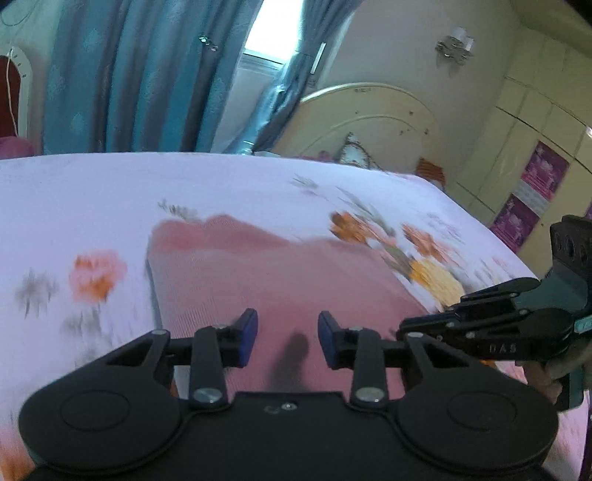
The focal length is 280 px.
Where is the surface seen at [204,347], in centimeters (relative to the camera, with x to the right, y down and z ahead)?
(-2.8, 3.2, 8.5)

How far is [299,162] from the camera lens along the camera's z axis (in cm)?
54.2

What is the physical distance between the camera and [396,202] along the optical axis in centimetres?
57.7

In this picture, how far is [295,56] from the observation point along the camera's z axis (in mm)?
1063

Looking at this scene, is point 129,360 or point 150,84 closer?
point 129,360

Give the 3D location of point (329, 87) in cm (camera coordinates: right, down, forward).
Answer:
(23.1, -92.7, 134.8)

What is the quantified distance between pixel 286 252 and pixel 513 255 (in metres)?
0.848

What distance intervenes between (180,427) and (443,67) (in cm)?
235.7

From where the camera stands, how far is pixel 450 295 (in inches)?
14.16

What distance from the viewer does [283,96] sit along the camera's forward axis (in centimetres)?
117.5

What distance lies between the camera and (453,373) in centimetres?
6.2

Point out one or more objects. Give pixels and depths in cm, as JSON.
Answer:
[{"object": "flowered bedsheet", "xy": [111, 192], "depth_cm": 28.2}, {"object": "pink knit garment", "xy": [259, 274], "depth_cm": 22.6}]

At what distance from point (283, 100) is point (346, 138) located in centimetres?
52.2

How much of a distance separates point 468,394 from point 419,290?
12.68 inches

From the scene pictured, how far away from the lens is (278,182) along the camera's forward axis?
439 millimetres

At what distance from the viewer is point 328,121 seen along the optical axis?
1430mm

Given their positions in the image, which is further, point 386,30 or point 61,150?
point 386,30

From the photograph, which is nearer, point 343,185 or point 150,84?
point 343,185
